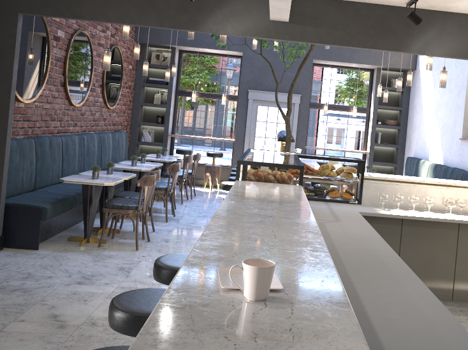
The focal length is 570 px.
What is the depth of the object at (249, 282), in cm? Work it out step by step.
Edge pixels: (218, 283), (281, 284)
Physical span ≈ 17.9 cm
Span in pixels = √((281 − 218)² + (284 − 283)²) = 63 px
Distance from the camera = focal length × physical span ÷ span in pixels = 570 × 17.9 ÷ 63 = 162.0 cm
